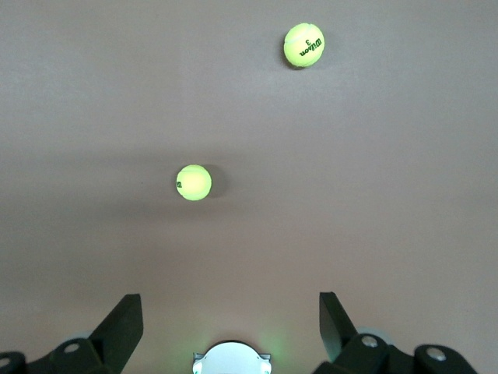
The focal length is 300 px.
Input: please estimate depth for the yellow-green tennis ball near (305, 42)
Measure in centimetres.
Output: 49.1 cm
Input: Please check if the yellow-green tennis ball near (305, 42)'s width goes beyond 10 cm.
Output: No
